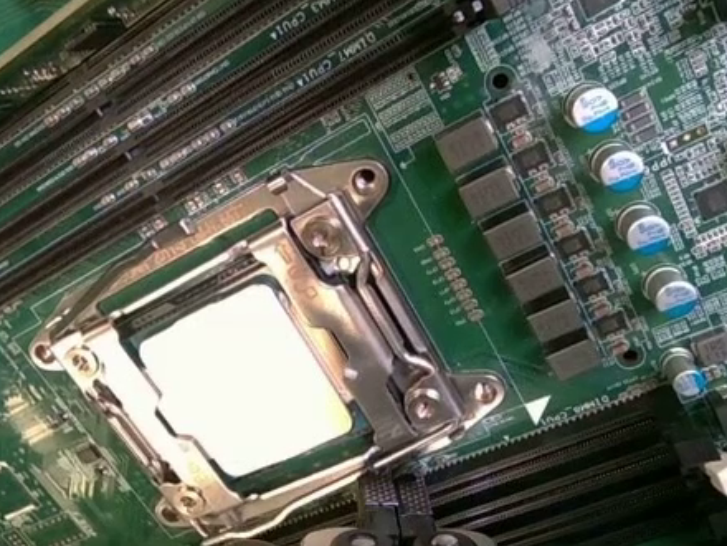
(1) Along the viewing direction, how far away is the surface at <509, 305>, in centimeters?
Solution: 14.4 cm
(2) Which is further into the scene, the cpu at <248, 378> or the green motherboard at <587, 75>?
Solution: The cpu
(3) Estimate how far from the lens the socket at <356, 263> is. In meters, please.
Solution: 0.141 m
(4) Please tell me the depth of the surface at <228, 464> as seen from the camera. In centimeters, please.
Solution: 16.0 cm
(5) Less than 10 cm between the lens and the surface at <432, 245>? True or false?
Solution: False
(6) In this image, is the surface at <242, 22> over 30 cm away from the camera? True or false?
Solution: False
